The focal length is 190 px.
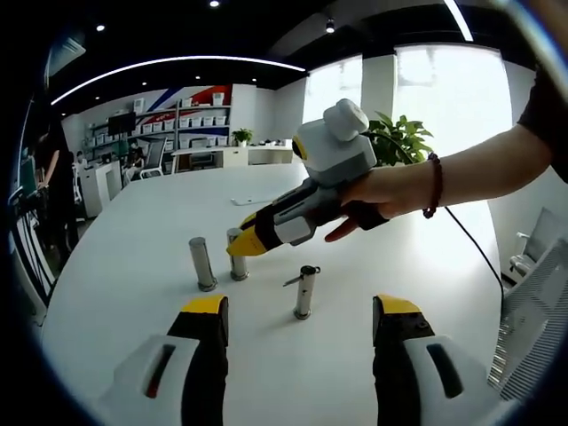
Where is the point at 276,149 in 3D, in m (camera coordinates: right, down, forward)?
(-0.393, -1.286, 3.447)

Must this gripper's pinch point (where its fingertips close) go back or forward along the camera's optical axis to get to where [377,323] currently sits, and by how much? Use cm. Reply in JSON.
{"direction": "back", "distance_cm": 2.9}

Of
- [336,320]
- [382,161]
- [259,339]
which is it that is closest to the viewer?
[259,339]

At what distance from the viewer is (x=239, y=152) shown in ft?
9.053

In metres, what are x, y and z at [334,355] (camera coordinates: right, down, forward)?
(0.034, 0.128, 0.136)

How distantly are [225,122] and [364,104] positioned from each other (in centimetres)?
377.4

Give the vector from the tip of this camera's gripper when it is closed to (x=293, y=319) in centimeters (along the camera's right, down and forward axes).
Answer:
(-0.7, 4.9, 5.9)

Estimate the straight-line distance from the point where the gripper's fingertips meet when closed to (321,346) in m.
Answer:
0.073

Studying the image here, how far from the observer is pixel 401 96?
2003 millimetres

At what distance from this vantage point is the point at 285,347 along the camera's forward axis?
143mm

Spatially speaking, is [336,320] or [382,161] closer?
[336,320]

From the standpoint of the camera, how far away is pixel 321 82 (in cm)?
339.5

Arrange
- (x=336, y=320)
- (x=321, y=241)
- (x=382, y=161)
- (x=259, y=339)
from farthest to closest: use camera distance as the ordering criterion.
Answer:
(x=382, y=161) > (x=321, y=241) > (x=336, y=320) > (x=259, y=339)

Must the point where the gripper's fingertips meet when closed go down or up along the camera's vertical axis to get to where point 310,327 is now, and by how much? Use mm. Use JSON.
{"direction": "down", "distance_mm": 54}

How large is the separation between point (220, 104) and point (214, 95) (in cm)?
34.6

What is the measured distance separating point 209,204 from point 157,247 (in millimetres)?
208

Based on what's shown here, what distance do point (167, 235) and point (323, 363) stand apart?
32.8 cm

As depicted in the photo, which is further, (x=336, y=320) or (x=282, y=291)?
(x=282, y=291)

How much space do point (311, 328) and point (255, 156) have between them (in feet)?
15.340

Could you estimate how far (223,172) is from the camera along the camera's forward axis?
0.823m

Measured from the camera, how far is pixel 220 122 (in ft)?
14.513

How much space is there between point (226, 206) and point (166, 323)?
340 millimetres

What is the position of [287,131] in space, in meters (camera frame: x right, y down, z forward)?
(-0.267, -2.311, 4.772)

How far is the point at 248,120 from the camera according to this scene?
484.8 cm

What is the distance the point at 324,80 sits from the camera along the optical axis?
3.318m

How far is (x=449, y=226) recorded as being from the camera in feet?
1.417

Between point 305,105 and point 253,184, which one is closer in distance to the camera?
point 253,184
